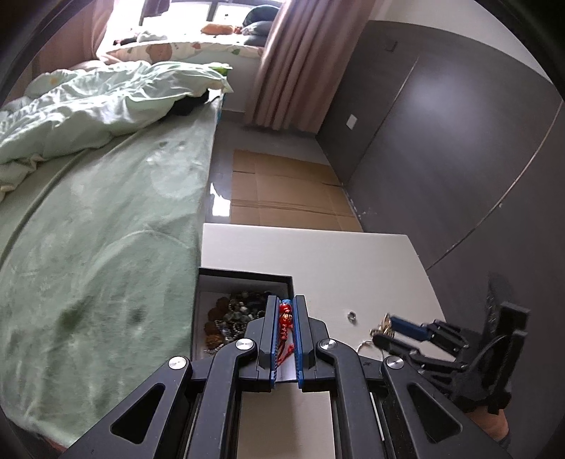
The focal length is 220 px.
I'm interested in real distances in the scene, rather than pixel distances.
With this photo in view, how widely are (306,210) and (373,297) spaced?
0.790 m

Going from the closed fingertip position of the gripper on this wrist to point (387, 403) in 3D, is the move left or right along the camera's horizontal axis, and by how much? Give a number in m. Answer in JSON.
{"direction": "right", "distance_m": 0.032}

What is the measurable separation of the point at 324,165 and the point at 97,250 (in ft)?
4.636

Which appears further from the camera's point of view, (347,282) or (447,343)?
(347,282)

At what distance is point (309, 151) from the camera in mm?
1467

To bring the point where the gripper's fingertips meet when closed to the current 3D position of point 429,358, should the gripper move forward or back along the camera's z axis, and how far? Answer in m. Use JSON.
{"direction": "forward", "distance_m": 0.026}

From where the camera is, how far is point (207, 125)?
52.8 cm

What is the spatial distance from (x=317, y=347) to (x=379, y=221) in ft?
3.378

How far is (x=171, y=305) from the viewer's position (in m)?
0.227

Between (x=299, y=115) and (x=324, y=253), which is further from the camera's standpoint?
(x=299, y=115)

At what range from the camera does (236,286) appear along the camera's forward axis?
0.767ft

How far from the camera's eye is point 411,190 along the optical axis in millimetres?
789

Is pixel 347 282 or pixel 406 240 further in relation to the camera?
pixel 406 240

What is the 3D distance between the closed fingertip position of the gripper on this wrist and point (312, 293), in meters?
0.174

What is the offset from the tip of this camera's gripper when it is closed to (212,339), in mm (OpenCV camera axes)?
(-70, 59, 63)

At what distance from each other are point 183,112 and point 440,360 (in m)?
0.766

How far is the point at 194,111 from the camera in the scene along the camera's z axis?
0.540m

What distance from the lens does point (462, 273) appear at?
21.75 inches

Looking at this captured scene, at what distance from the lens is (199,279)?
220 millimetres

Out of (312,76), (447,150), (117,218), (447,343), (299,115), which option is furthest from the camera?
(299,115)

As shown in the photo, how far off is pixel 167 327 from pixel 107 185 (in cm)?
29.1

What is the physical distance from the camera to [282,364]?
195 millimetres

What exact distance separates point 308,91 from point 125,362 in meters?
1.666

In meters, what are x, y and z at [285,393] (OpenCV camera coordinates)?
(0.001, 0.167, 0.205)

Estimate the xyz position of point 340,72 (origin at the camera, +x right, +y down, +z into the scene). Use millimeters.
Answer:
(398, -1222, 1134)

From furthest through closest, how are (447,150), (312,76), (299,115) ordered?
(299,115) > (312,76) > (447,150)

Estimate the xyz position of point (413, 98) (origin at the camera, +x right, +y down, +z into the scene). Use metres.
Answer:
(0.596, -0.677, 0.695)
